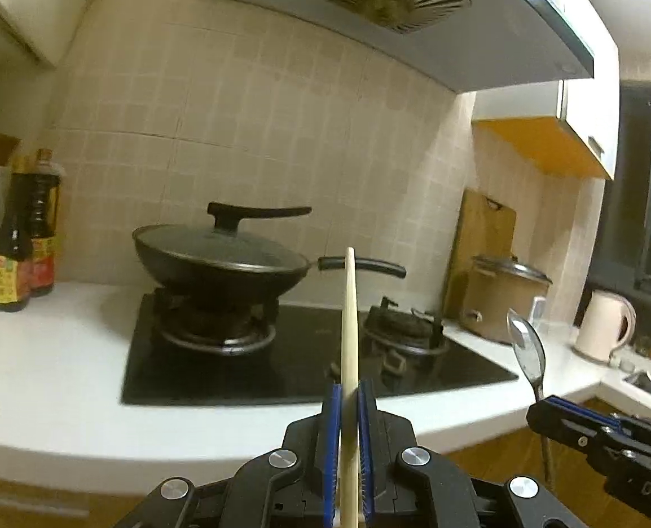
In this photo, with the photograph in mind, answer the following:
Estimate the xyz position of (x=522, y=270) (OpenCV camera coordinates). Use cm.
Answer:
(54.7, 0.6, 85.9)

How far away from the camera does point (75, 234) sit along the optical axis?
0.668m

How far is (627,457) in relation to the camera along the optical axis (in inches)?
3.13

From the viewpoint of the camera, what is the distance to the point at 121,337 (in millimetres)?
473

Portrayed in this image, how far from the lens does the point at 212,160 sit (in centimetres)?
78.1

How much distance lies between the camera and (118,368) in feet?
1.259

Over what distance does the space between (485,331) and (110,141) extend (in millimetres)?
1112

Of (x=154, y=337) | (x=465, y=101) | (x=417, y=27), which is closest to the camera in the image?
(x=154, y=337)

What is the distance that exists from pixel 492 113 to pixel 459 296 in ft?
2.129

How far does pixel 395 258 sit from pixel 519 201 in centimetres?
66.2

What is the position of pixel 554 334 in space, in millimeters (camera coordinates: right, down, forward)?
(959, 272, 1199)

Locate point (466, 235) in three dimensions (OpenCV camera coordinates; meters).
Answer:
(0.484, -0.106, 1.123)

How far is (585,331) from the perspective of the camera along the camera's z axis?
934 mm

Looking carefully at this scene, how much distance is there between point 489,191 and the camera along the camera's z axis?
1.169m

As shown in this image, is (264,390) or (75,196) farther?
(75,196)

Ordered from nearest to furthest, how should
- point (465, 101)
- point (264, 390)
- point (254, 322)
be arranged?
point (264, 390) → point (254, 322) → point (465, 101)

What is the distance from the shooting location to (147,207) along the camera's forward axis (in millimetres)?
738

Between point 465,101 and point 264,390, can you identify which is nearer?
point 264,390

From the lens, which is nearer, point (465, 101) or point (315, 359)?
point (315, 359)

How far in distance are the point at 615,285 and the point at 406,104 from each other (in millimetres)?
1250

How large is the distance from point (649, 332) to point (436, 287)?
3.417 feet

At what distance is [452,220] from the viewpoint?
1120 mm

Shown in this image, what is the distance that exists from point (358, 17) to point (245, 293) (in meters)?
0.761
